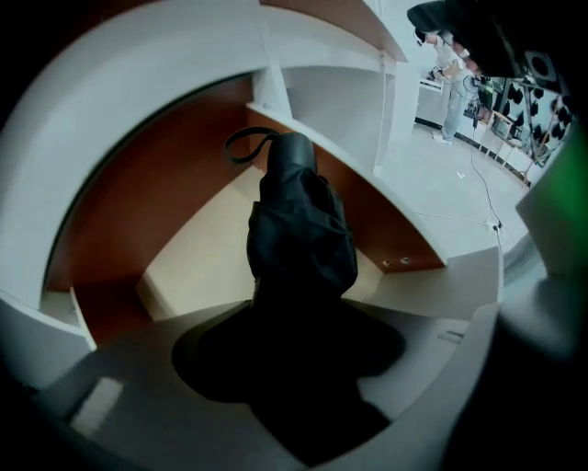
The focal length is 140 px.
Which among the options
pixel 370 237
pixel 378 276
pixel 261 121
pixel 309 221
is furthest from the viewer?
pixel 378 276

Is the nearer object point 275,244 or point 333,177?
point 275,244

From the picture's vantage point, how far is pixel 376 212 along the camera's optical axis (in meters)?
0.130

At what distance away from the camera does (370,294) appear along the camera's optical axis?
18.6cm

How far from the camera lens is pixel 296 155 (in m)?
0.106

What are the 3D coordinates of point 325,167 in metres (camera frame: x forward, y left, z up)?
(0.131, -0.033, 0.066)

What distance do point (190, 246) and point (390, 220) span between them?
22.8 cm

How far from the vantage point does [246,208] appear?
0.189 metres

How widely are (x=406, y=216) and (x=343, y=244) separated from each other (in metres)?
0.073

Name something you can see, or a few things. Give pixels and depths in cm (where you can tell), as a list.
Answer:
- black folded umbrella (299, 231)
- open wooden drawer (184, 185): 13.3 cm

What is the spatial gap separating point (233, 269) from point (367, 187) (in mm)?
167

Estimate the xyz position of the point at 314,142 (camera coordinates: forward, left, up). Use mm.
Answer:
(116, -20, 86)

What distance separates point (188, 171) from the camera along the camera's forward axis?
128 mm

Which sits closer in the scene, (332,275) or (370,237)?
(332,275)

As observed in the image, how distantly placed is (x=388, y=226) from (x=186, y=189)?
23.4 cm

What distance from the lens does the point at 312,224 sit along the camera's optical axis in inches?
3.75

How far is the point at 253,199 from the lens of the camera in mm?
197

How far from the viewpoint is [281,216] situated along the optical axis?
0.326 ft
